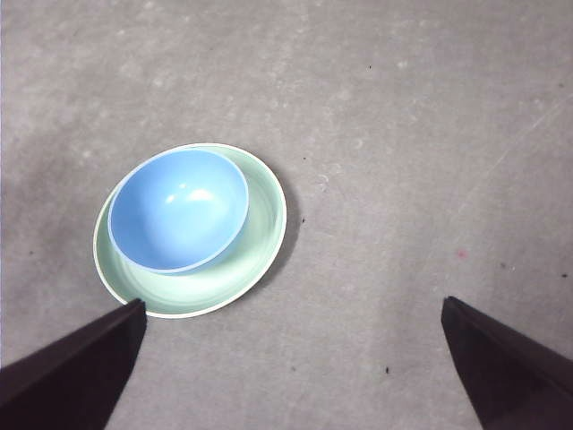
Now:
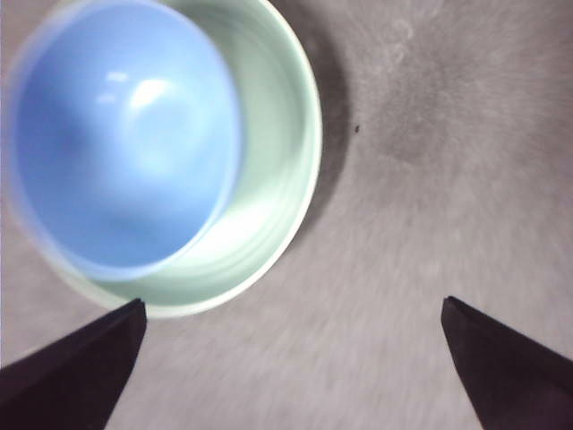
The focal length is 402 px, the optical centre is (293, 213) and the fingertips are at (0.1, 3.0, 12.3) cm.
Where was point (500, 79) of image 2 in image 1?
[370, 197]
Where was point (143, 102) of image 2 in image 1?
[189, 203]
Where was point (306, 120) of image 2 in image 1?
[277, 212]
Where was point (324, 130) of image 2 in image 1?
[287, 218]
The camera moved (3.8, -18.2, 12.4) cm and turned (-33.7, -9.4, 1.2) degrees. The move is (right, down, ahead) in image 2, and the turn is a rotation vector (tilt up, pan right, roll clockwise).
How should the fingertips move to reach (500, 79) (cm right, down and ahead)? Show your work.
Same point in image 1: (370, 197)
Lens distortion: small
Without the rotation = (370, 197) rotated by (33.7, 9.4, -1.2) degrees = (468, -92)
Parallax in y = -92 - 79 = -171 px
Pixels from centre = -92 - 213 = -305 px
Depth = (focal length * move down - pixels from centre * move ahead) / parallax = (402 * (-18.2) - (-305) * 12.4) / (-171) = (-7316.4 - (-3782)) / (-171) = -3534.4 / (-171) = 20.7 cm
Right of the camera ≈ 10.5 cm
Down from the camera ≈ -6.9 cm
From the fingertips = (right, down, depth) - fingertips = (10.5, -6.9, 20.7) - (0.1, 3.0, 12.3) = (10.4, -9.9, 8.4) cm
Would the fingertips close on that exact spot? no
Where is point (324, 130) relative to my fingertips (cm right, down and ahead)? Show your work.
Same point in image 1: (287, 218)
Lens distortion: small
Without the rotation = (287, 218) rotated by (33.7, 9.4, -1.2) degrees = (358, -51)
Parallax in y = -51 - 130 = -181 px
Pixels from centre = -51 - 213 = -264 px
Depth = (focal length * move down - pixels from centre * move ahead) / parallax = (402 * (-18.2) - (-264) * 12.4) / (-181) = (-7316.4 - (-3273.6)) / (-181) = -4042.8 / (-181) = 22.3 cm
Right of the camera = (x - centre x) * depth / focal length = (324 - 293) * 22.3 / 402 = 1.7 cm
Down from the camera = (y - centre y) * depth / focal length = (130 - 213) * 22.3 / 402 = -4.6 cm
From the fingertips = (right, down, depth) - fingertips = (1.7, -4.6, 22.3) - (0.1, 3.0, 12.3) = (1.6, -7.6, 10.0) cm
Would the fingertips close on that exact spot? no
